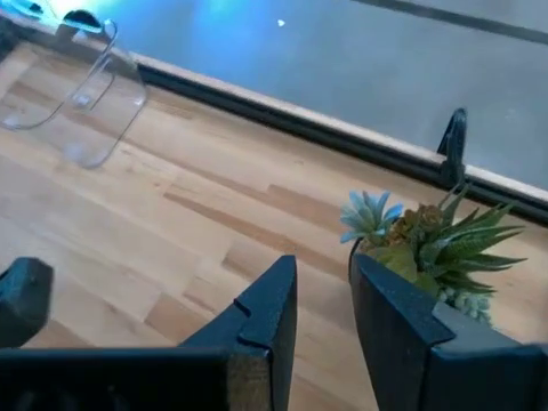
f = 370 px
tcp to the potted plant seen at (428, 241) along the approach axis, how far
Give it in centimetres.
17 centimetres
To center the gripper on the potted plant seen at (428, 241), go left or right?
right
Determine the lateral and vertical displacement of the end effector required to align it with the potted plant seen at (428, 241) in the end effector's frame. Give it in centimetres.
10 centimetres to the right / 7 centimetres down
